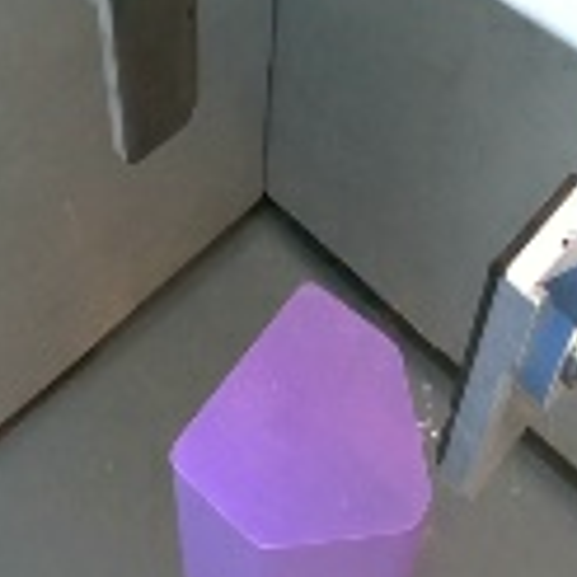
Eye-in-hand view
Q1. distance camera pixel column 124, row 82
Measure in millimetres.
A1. About 145 mm

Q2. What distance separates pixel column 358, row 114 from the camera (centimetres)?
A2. About 39.6 cm

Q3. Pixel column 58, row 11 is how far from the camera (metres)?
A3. About 0.354 m

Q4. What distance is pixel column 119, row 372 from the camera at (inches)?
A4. About 14.0 in

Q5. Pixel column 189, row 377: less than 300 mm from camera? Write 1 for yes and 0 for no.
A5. 0

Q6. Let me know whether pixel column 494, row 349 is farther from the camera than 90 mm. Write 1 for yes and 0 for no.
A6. 1

